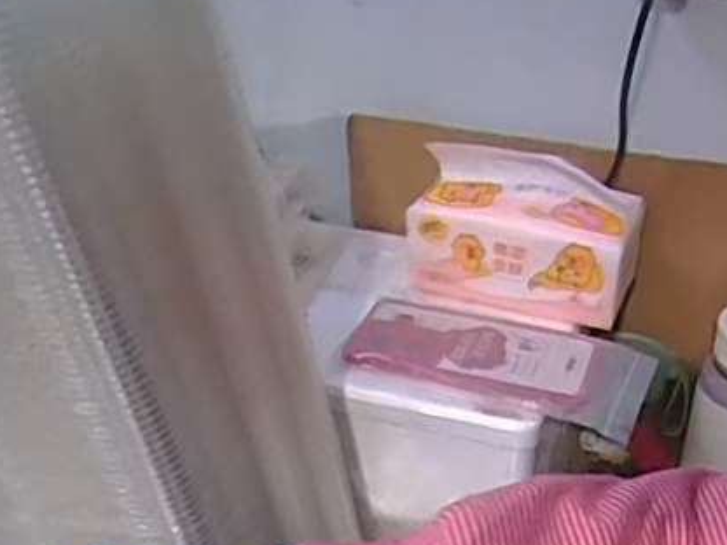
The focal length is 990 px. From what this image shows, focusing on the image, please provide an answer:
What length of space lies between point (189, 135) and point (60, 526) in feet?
0.638

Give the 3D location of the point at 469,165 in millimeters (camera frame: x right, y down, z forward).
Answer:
(79, -80, 746)

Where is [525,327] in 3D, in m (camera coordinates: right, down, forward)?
(0.114, 0.039, 0.696)

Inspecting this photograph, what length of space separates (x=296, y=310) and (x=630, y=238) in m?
0.259

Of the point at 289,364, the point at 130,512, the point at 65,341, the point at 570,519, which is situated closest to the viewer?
the point at 570,519

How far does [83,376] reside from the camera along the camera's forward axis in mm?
426

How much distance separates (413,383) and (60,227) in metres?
0.303

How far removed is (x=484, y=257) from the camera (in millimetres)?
724

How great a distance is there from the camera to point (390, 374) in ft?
2.156

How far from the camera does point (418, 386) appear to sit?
64.7 cm

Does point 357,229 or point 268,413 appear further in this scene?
point 357,229

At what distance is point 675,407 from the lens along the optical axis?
78.1 centimetres

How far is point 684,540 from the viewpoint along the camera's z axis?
0.308 m

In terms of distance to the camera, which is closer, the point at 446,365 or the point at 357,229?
the point at 446,365

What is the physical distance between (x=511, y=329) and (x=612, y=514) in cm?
38.0

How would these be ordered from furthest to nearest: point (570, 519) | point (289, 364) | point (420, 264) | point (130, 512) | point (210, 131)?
point (420, 264) > point (289, 364) > point (210, 131) > point (130, 512) > point (570, 519)

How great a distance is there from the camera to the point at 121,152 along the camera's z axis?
438 millimetres

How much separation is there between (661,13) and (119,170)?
46.2 cm

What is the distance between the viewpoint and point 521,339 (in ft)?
2.219

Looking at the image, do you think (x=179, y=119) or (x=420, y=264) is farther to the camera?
(x=420, y=264)

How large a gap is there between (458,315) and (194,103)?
0.293m

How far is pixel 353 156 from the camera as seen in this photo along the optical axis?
33.25 inches

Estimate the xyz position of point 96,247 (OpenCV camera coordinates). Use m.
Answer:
(-0.104, -0.009, 0.412)
